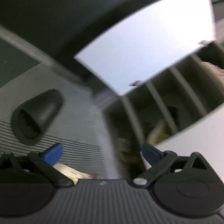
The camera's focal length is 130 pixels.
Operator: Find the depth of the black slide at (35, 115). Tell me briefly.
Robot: Its depth is about 0.315 metres.
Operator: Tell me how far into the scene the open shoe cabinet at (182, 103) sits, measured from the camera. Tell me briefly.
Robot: I'd say 0.808 metres.
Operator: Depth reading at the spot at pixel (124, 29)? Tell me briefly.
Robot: Around 0.444 metres.
